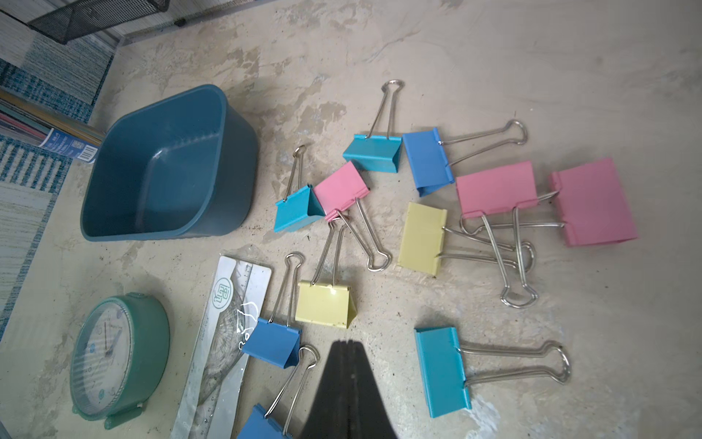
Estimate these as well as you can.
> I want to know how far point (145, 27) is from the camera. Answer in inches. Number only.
21.4
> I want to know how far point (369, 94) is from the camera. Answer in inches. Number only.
10.9
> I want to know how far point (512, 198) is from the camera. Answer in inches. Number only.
7.3
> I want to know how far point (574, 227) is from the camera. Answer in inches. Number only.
6.7
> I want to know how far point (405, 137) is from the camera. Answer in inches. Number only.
8.8
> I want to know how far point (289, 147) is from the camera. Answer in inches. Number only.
12.0
